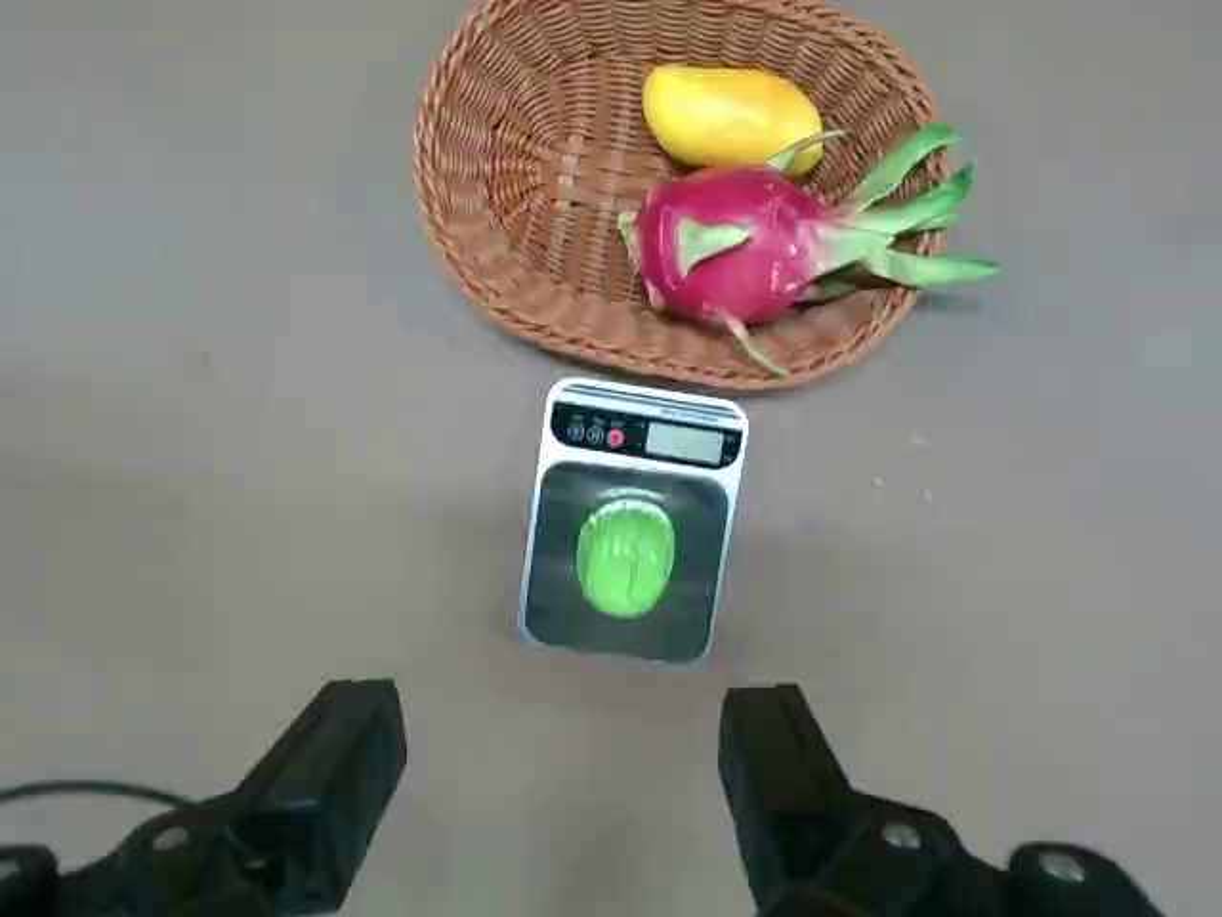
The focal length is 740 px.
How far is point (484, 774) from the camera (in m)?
0.599
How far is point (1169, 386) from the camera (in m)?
0.543
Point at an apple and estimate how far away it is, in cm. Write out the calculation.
Pixel: (625, 553)
Edges: (625, 501), (625, 618)
Size in pixels = 618 − 501 = 117 px
Actual size ≈ 7.7 cm
Distance = focal length × actual size / size in pixels = 740 × 7.7 / 117 = 48.7 cm
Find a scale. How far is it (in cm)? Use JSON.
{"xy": [646, 436], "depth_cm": 53.9}
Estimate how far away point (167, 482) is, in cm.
57.0
